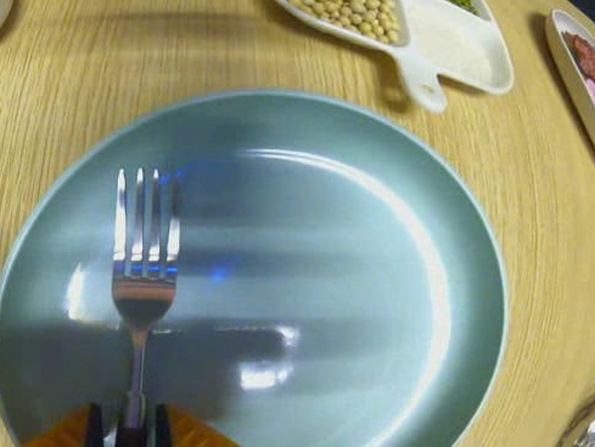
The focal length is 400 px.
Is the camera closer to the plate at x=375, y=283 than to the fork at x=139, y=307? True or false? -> false
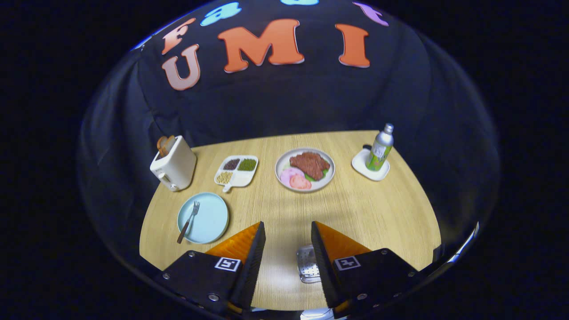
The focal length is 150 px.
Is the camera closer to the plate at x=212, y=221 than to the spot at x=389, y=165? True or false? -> true
